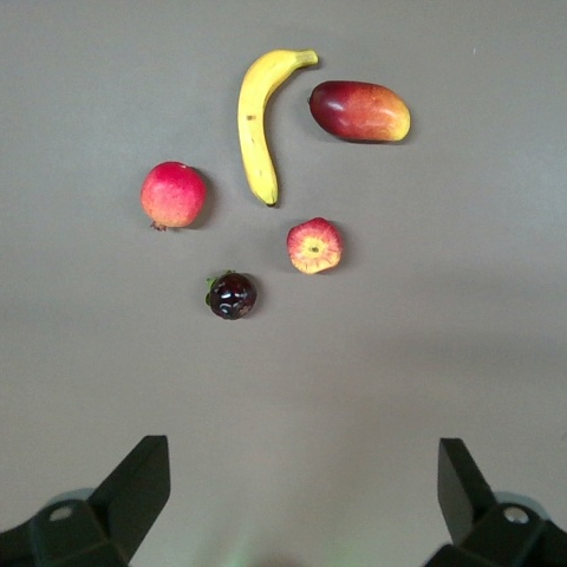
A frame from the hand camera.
The banana doesn't move. Which direction in the frame, up or down, does the small red apple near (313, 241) have to travel to reach it?
=> Up
Which way in the image, up or down, should the robot move the banana to put it at the small dark round fruit near (232, 294)?
=> Down
If the fingers spread to 3.9 centimeters, is the small dark round fruit near (232, 294) too wide for them? Reply YES or NO.
=> YES
With fingers that open to 10 centimeters, is the small red apple too wide for the gripper to close around it? Reply YES or NO.
=> NO
